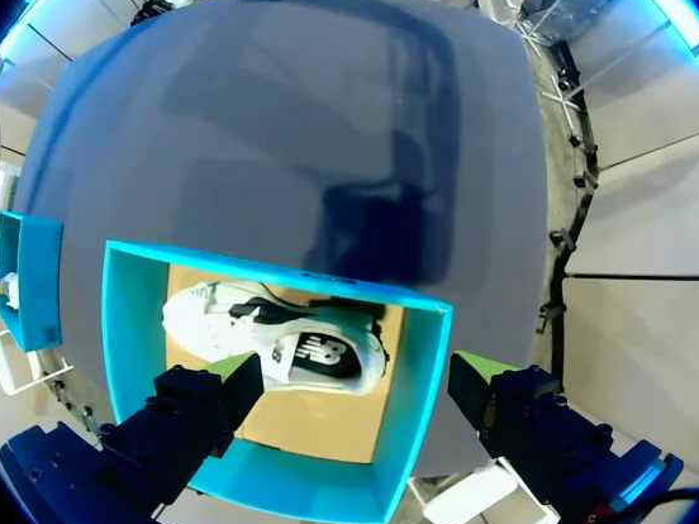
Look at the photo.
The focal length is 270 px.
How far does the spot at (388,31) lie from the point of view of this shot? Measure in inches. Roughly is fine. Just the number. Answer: 14
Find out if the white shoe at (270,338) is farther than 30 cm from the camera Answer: No.
